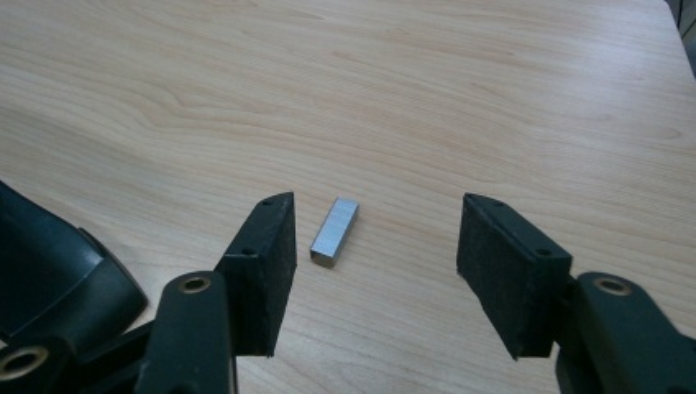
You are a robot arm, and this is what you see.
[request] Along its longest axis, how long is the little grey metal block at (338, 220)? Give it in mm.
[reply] 37 millimeters
